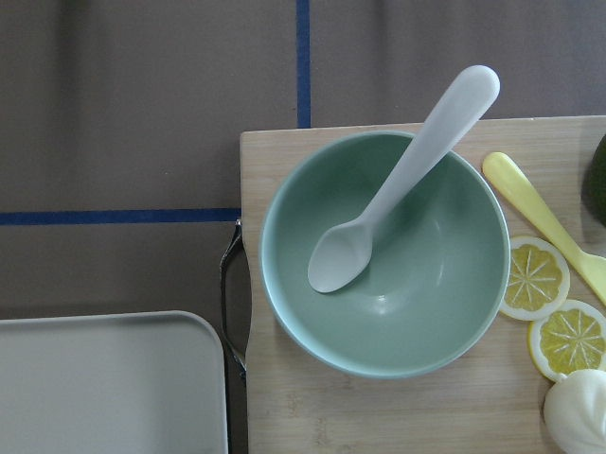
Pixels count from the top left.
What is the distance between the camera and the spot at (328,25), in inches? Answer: I'd say 13.3 in.
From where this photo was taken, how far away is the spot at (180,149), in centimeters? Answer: Somewhere near 33.6 cm.
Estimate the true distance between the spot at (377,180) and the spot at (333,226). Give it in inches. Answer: Close to 1.6 in.
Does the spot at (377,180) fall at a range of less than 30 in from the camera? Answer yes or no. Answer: yes
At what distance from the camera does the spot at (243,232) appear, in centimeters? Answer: I'd say 31.6 cm.
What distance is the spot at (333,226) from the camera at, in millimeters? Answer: 289 mm, roughly.
